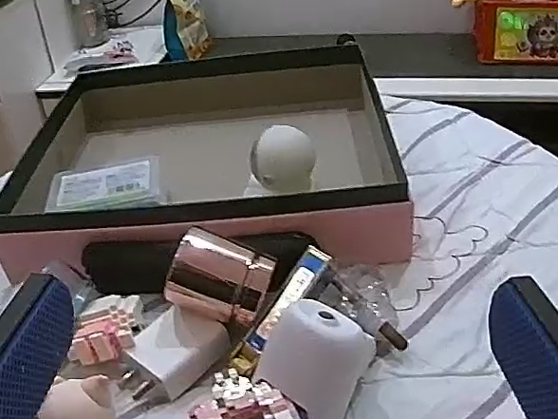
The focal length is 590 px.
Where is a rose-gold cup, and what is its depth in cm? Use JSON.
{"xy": [218, 275], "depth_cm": 30.2}
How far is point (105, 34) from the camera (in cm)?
161.8
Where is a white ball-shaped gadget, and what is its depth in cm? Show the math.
Position in the image: (285, 156)
Edge pixels: (250, 160), (315, 160)
Apparent span = 315 - 250 = 65 px
True span ≈ 4.3 cm
Distance = focal length * true span / apparent span = 590 * 4.3 / 65 = 39.0 cm
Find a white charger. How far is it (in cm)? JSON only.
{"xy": [180, 351], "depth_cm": 29.8}
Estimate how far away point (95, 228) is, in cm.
35.4
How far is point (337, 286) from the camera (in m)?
0.335
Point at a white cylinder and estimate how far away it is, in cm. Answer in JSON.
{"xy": [318, 355], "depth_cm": 26.0}
